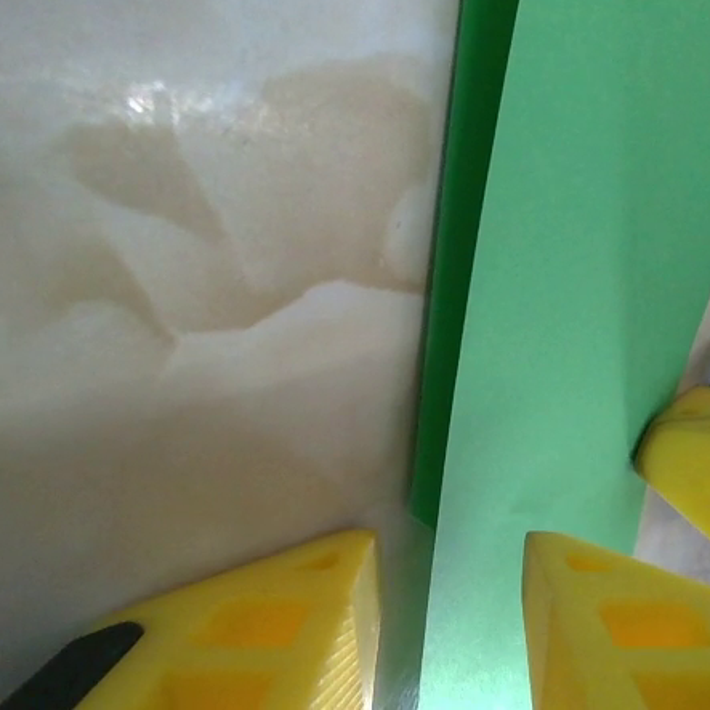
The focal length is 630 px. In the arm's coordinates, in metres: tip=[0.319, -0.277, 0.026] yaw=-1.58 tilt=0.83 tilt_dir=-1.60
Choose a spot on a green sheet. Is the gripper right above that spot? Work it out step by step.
Green sheet: at (653, 45)
Spot straight below the gripper: (407, 528)
Offset right in the image ≈ 0.049 m
Offset up in the image ≈ 0.068 m
Image right, in the arm's axes = (cos(yaw), sin(yaw)) = (cos(-1.58), sin(-1.58)) = (-0.009, -1.000)
Image up, in the arm's axes = (-sin(yaw), cos(yaw)) = (1.000, -0.009)
Move = offset right × image right + offset up × image up = 0.049 × (-0.009, -1.000) + 0.068 × (1.000, -0.009) = (0.068, -0.050) m
Goal = tip + move = (0.319, -0.277) + (0.068, -0.050) = (0.387, -0.327) m
Length of the move = √(0.068² + (-0.050)²) = 0.084 m
Lined up (within 0.02 m)? 0.084 ≥ 0.02, so no
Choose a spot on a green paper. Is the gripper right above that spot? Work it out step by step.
Green paper: at (475, 132)
Spot straight below the gripper: (407, 528)
Offset right in the image ≈ 0.011 m
Offset up in the image ≈ 0.059 m
Image right, in the arm's axes = (cos(yaw), sin(yaw)) = (cos(-1.58), sin(-1.58)) = (-0.009, -1.000)
Image up, in the arm's axes = (-sin(yaw), cos(yaw)) = (1.000, -0.009)
Move = offset right × image right + offset up × image up = 0.011 × (-0.009, -1.000) + 0.059 × (1.000, -0.009) = (0.059, -0.012) m
Goal = tip + move = (0.319, -0.277) + (0.059, -0.012) = (0.378, -0.289) m
Length of the move = √(0.059² + (-0.012)²) = 0.060 m
Lined up (within 0.02 m)? 0.060 ≥ 0.02, so no
